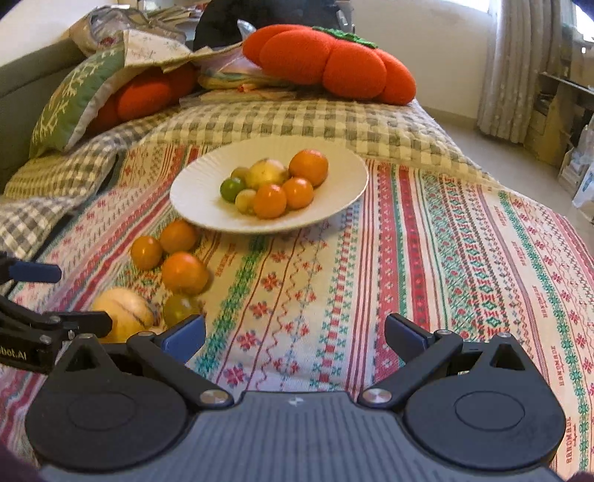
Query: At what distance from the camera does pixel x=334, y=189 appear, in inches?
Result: 11.2 inches from the camera.
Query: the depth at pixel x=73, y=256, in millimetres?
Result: Depth: 273 millimetres.
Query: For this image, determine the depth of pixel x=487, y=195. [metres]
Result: It's 0.321 metres away.
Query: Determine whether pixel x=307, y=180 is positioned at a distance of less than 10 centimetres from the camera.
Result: no
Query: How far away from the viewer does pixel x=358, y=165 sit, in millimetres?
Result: About 294 millimetres from the camera.
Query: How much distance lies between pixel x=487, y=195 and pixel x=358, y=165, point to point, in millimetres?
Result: My estimate is 207 millimetres.
